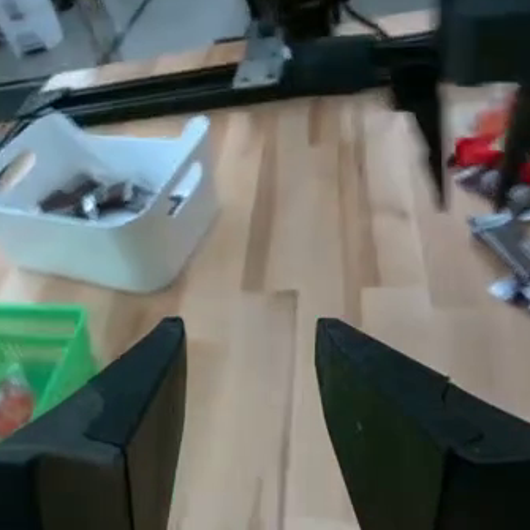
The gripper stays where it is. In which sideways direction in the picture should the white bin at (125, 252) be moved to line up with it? Right.
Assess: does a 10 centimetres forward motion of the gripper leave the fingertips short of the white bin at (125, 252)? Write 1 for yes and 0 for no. 1
